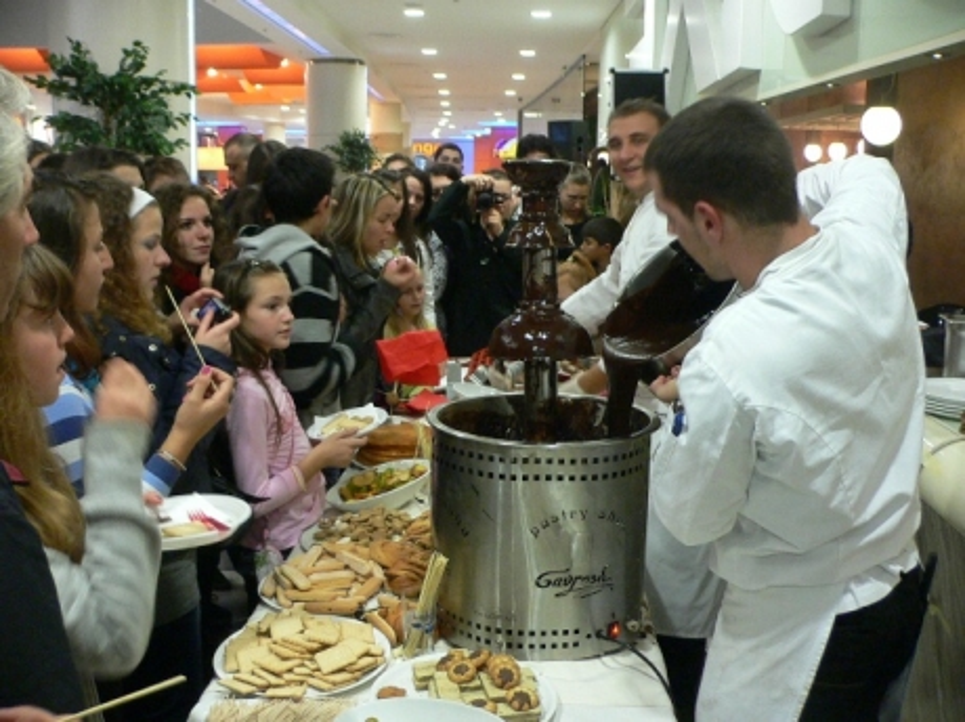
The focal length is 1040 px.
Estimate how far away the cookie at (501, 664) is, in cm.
151.7
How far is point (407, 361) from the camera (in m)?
3.293
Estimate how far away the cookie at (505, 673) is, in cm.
148.2
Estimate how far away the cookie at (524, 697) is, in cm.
143.5
